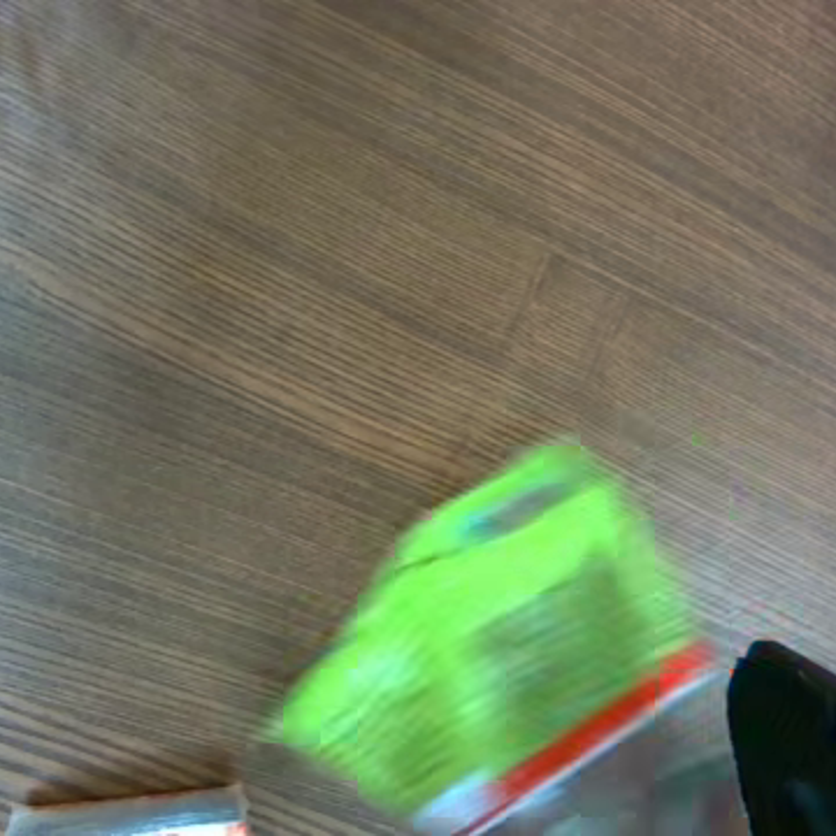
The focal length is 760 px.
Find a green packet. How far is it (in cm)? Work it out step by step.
Position in the image: (521, 646)
Edges: (320, 765), (652, 542)
Size in pixels = sqrt((652 - 320)^2 + (765 - 542)^2) = 400 px
True size ≈ 15.1 cm
Depth = focal length * true size / size in pixels = 760 * 15.1 / 400 = 28.7 cm
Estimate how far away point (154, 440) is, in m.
0.253
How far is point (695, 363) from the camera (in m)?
0.298
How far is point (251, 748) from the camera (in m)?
0.262
